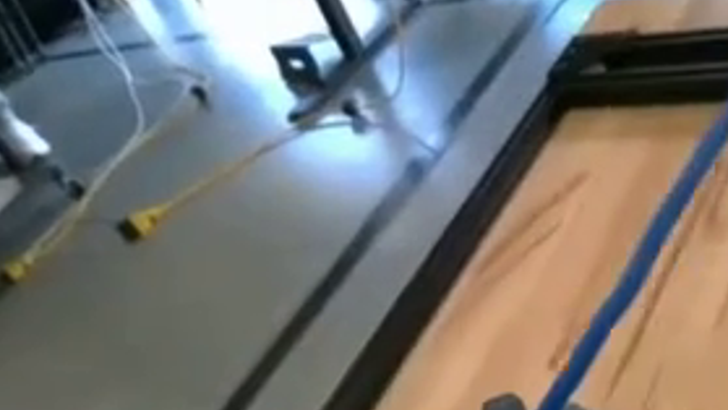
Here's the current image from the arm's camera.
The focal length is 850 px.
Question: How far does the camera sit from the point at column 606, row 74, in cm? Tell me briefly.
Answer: 71 centimeters, roughly.

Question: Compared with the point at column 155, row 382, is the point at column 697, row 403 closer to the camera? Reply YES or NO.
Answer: YES.

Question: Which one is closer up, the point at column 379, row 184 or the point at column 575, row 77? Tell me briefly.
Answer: The closer one is the point at column 575, row 77.

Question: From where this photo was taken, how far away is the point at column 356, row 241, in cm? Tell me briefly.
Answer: About 232 centimeters from the camera.

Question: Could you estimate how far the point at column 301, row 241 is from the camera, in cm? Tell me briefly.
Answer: Somewhere near 244 centimeters.

